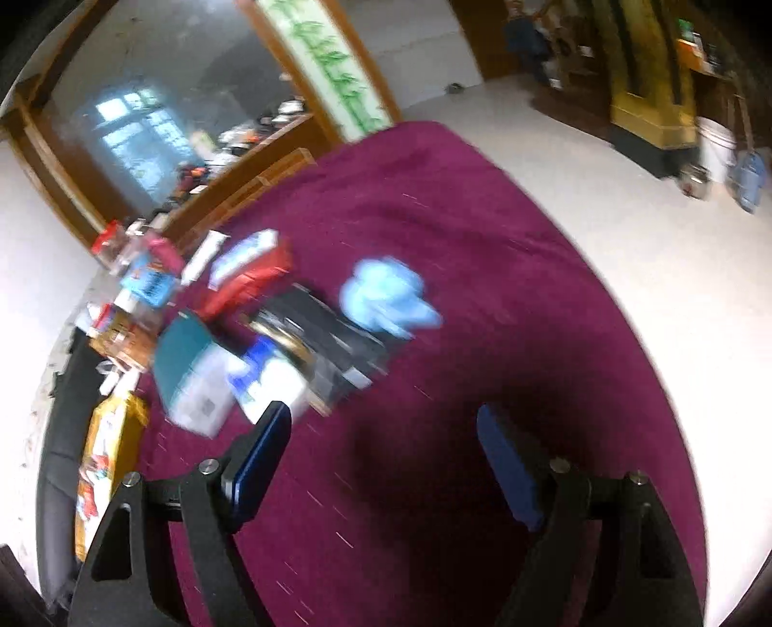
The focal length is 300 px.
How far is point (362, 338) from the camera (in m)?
0.19
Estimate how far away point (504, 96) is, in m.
2.44
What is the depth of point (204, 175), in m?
0.98
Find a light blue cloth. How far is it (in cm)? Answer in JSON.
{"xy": [386, 299], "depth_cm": 18.4}
